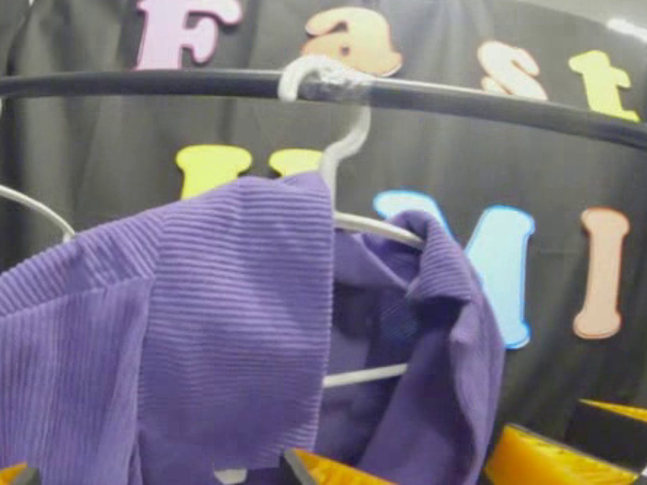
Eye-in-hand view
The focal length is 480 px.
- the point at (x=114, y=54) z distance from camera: 1069 mm
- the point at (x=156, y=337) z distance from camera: 183 mm
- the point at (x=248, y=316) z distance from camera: 197 mm
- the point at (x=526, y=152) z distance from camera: 886 mm
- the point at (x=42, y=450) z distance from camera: 159 mm
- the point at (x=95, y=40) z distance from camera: 1068 mm
